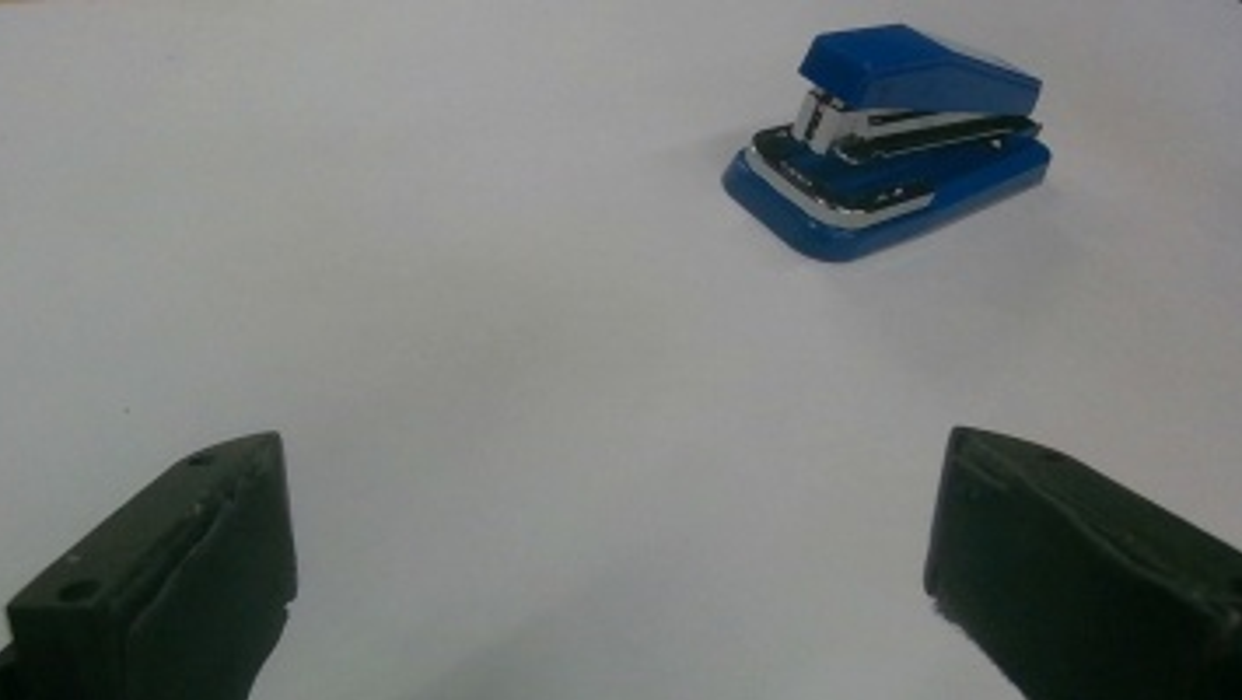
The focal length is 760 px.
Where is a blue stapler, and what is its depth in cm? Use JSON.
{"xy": [907, 148], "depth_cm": 25.2}
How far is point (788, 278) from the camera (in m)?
0.24
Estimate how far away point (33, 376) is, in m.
0.18
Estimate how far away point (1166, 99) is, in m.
0.37
